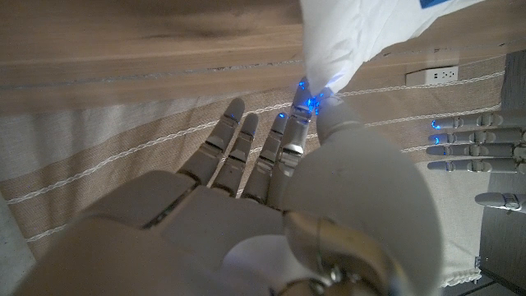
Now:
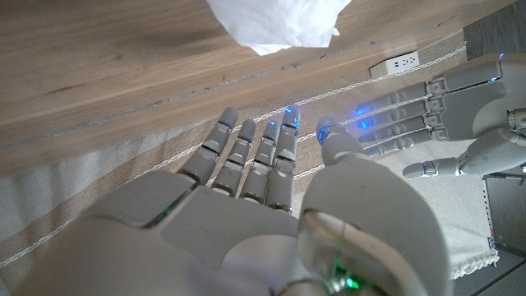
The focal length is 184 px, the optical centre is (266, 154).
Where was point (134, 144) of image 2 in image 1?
[161, 104]
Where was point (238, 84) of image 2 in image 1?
[294, 65]
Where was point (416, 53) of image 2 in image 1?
[456, 69]
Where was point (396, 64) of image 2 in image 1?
[435, 76]
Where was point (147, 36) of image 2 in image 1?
out of view
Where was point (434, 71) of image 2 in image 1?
[467, 90]
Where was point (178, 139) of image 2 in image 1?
[207, 108]
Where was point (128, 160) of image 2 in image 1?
[154, 120]
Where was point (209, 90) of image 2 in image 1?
[266, 66]
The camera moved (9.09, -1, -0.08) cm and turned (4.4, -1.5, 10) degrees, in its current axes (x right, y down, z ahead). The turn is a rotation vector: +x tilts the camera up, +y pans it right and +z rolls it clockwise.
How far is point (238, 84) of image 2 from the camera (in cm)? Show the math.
Same point in image 1: (294, 65)
Lens distortion: small, but non-square pixels can throw off triangulation
Estimated depth ≈ 36.2 cm
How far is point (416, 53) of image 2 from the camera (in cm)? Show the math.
Same point in image 1: (456, 69)
Lens distortion: small, but non-square pixels can throw off triangulation
Estimated depth ≈ 60.8 cm
